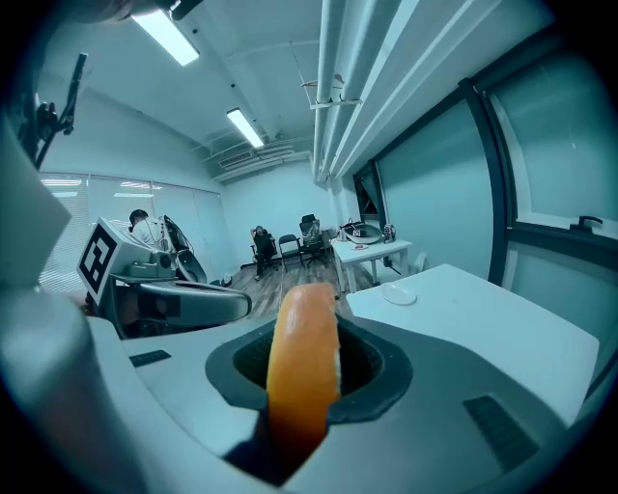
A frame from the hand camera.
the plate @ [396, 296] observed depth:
0.5 m
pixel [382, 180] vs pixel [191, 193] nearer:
Pixel [382, 180]
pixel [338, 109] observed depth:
1.0 m
